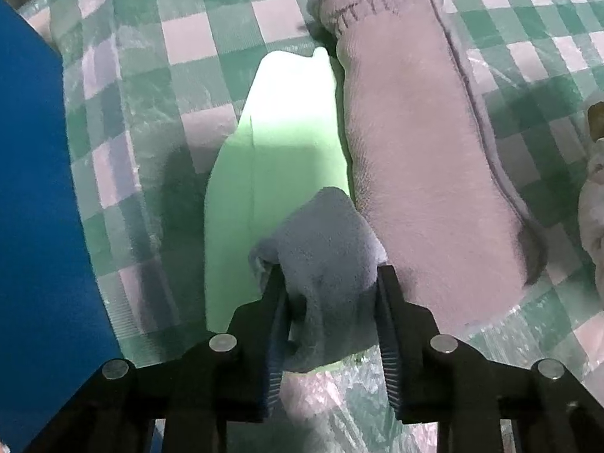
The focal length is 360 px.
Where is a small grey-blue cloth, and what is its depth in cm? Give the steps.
Pixel: (327, 250)
Opposite edges: (305, 202), (341, 360)
Apparent size = √((341 - 305)² + (360 - 202)²) = 162 px
Real size ≈ 5.6 cm
Distance from the camera = focal length · real size / apparent size = 360 · 5.6 / 162 = 12.4 cm
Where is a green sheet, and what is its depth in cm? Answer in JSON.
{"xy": [286, 115], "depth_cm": 18.6}
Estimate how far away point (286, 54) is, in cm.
21.0
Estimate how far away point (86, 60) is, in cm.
18.3
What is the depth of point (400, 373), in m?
0.072
